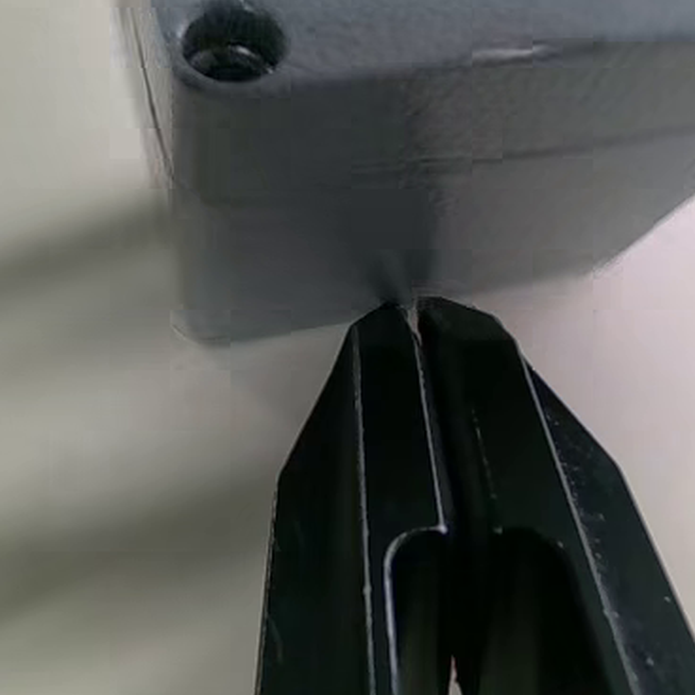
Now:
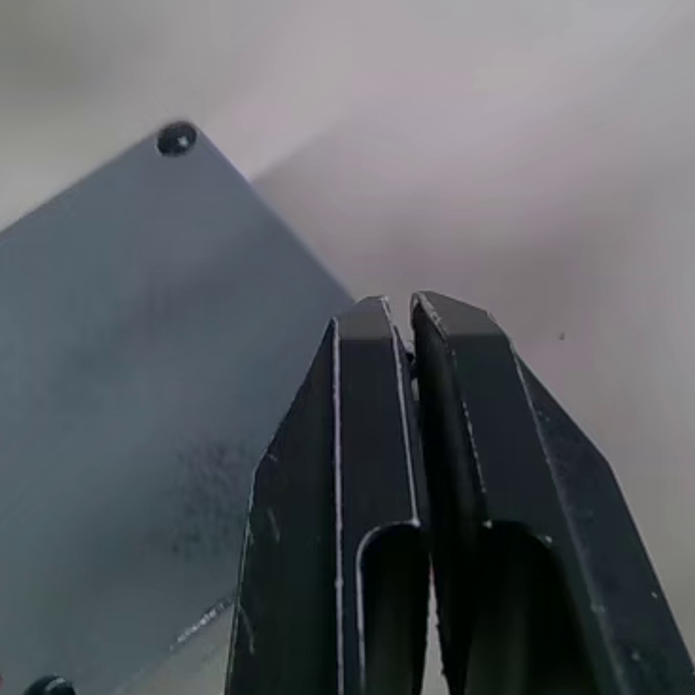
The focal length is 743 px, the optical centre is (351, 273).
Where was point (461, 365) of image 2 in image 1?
on the gripper
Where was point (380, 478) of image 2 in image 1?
on the gripper
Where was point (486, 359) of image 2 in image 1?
on the gripper
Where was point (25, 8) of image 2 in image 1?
out of view
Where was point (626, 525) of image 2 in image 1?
on the gripper
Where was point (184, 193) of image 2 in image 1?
out of view
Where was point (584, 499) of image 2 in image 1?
on the gripper
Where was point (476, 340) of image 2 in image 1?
on the gripper
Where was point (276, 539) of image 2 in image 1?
on the gripper
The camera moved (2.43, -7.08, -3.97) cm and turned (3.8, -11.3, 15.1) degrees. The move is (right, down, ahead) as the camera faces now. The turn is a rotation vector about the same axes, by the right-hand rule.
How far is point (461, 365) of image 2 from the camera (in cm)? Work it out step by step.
In image 1: it moves with the camera, so can't triangulate
Estimated depth ≈ 7.5 cm
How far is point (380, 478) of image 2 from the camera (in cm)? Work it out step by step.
In image 1: it moves with the camera, so can't triangulate
Estimated depth ≈ 6.4 cm
